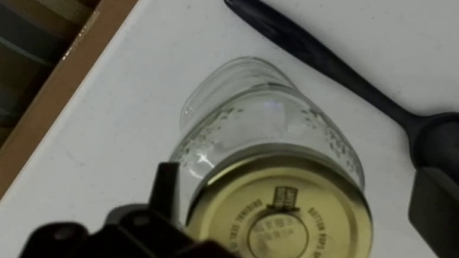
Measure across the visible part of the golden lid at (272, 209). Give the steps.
Real size ≈ 6.0 cm
Opposite edges: (202, 186), (371, 242)
Apparent size = √((371 - 202)² + (242 - 186)²) = 178 px
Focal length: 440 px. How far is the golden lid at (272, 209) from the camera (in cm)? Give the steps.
Distance = focal length · real size / apparent size = 440 · 6.0 / 178 = 14.8 cm
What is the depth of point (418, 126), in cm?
30.9
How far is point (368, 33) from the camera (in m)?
0.303
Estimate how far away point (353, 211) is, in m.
0.144
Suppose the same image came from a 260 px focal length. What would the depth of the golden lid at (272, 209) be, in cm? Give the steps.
Distance = focal length · real size / apparent size = 260 · 6.0 / 178 = 8.8 cm
